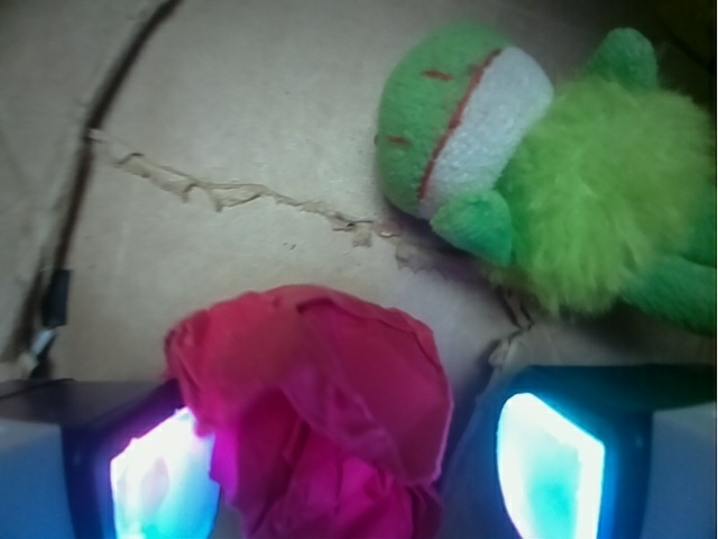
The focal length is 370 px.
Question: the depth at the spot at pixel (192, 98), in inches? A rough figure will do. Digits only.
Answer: 3

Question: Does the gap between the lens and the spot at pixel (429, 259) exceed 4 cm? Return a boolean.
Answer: true

